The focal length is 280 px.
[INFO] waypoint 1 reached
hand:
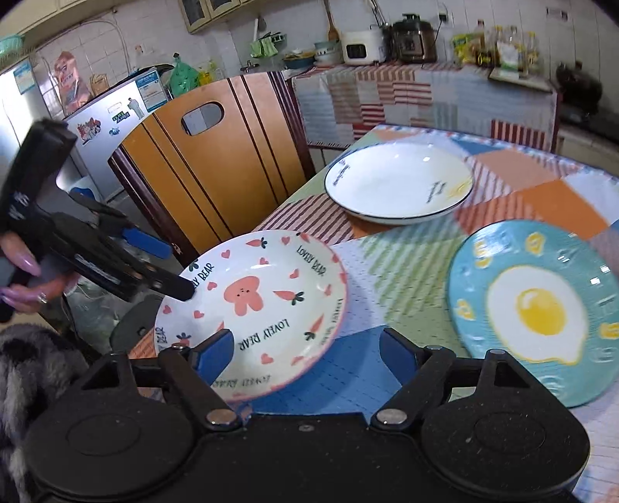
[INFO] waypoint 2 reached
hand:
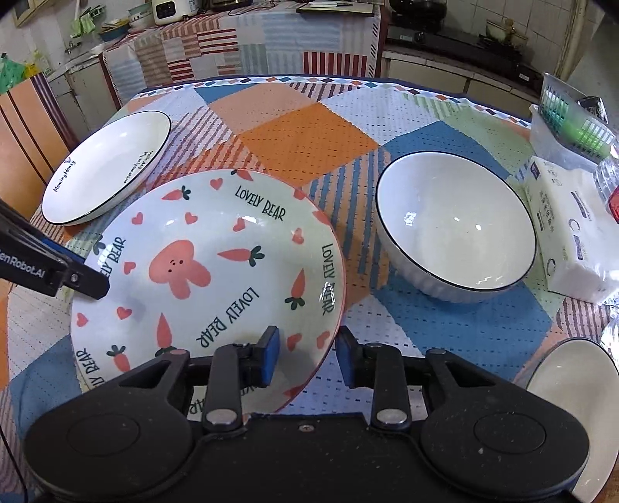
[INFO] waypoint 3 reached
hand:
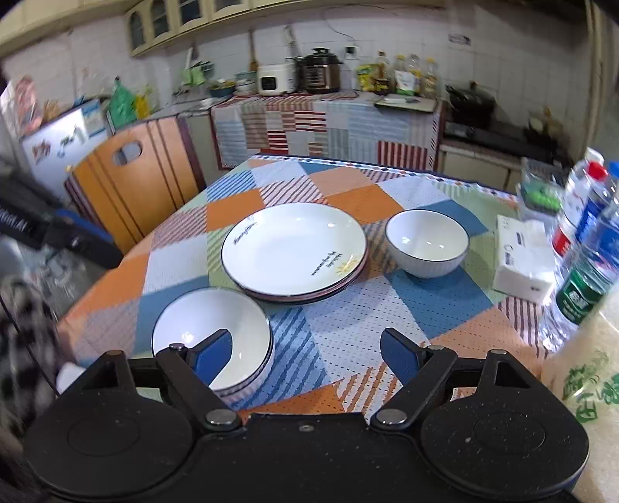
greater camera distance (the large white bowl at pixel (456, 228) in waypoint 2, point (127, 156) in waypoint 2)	point (127, 156) in waypoint 2
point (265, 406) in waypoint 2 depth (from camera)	12.3 centimetres
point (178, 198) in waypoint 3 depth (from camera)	80.5 centimetres
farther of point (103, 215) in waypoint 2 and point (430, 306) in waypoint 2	point (103, 215) in waypoint 2
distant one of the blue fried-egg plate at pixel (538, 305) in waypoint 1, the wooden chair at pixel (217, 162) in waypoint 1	the wooden chair
